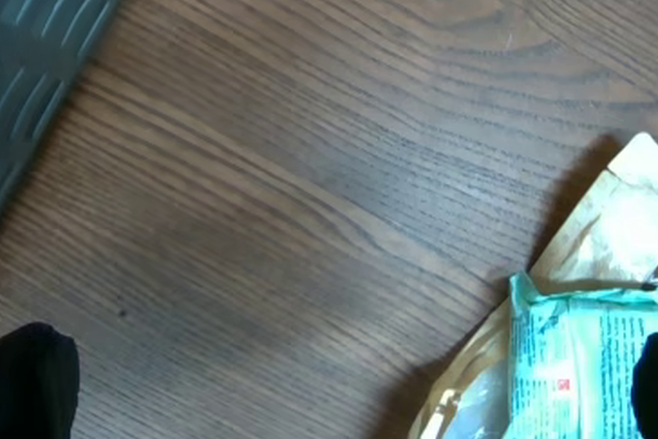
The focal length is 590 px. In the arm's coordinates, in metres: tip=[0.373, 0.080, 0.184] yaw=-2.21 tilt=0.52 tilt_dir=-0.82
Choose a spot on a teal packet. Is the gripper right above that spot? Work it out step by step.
Teal packet: at (579, 331)
Going straight down, the gripper lands at: (309, 241)
Offset right in the picture ≈ 0.114 m
Offset up in the picture ≈ -0.035 m
Picture right, in the arm's axes = (cos(yaw), sin(yaw)) = (cos(-2.21), sin(-2.21)) = (-0.597, -0.803)
Picture up, in the arm's axes = (-sin(yaw), cos(yaw)) = (0.803, -0.597)
Move = offset right * picture right + offset up * picture up = 0.114 * (-0.597, -0.803) + (-0.035) * (0.803, -0.597) = (-0.096, -0.071) m
Goal = tip + move = (0.373, 0.080) + (-0.096, -0.071) = (0.277, 0.009) m
Distance to move = sqrt((-0.096)^2 + (-0.071)^2) = 0.119 m
Lined up (within 0.02 m)? 0.119 >= 0.02, so no
